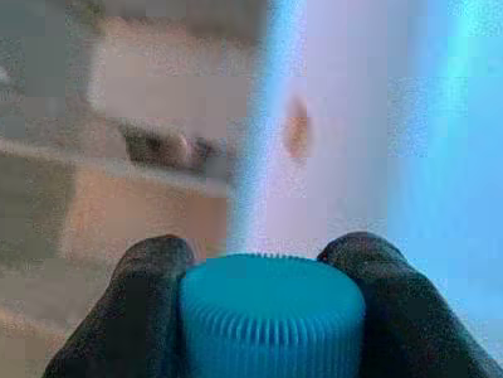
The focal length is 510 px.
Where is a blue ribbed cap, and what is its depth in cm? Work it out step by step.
Location: (269, 321)
Edge pixels: (182, 336), (360, 348)
Size in the image = √((360 − 182)² + (348 − 336)²) = 178 px
True size ≈ 2.5 cm
Depth = focal length × true size / size in the image = 510 × 2.5 / 178 = 7.2 cm
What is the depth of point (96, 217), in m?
0.72
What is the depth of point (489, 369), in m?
0.06
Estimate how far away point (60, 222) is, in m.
0.71
